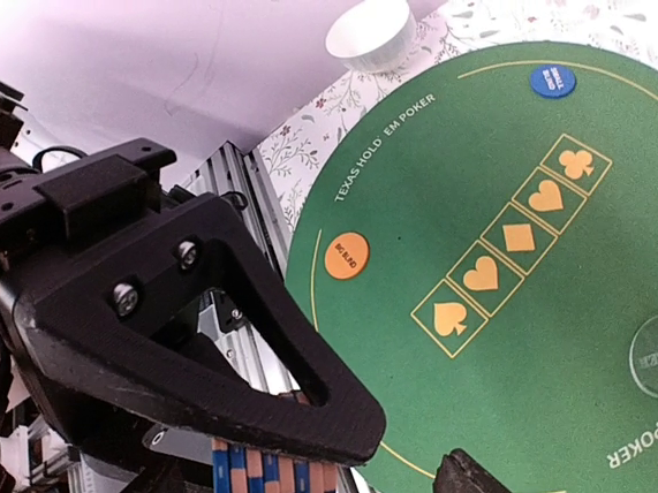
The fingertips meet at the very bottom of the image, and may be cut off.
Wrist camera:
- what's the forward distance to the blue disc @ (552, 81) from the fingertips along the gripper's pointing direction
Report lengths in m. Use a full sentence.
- In the gripper's forward direction, the gap from the tips to the blue disc @ (552, 81) measures 0.297 m.
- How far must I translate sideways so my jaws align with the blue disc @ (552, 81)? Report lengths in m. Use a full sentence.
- The lateral move that lines the hand up with the blue disc @ (552, 81) is 0.248 m right.
